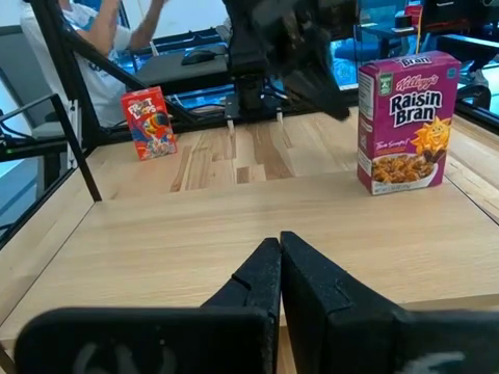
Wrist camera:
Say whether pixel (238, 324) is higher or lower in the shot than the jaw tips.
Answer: Lower.
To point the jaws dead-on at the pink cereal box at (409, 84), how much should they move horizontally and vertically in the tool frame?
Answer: Right 127 mm, up 38 mm.
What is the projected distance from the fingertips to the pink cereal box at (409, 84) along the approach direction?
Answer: 205 mm.
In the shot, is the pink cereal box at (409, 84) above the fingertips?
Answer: Yes.
